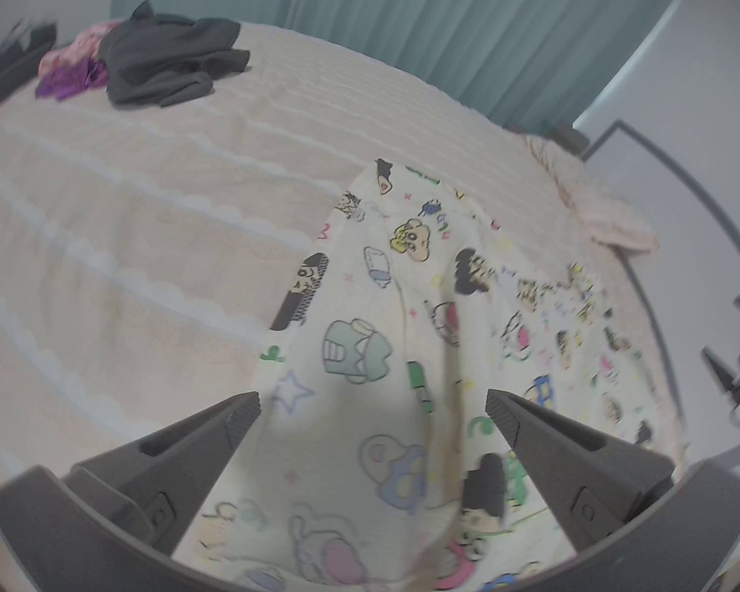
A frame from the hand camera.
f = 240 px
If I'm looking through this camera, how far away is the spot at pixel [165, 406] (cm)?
The camera is 9.7 centimeters from the spot at pixel [165, 406].
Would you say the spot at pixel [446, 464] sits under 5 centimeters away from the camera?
No.
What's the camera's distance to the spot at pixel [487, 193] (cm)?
36.4 centimeters.
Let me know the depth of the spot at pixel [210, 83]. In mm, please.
Somewhere near 222 millimeters.
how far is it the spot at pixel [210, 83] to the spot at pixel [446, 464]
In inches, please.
I get 19.3 inches.
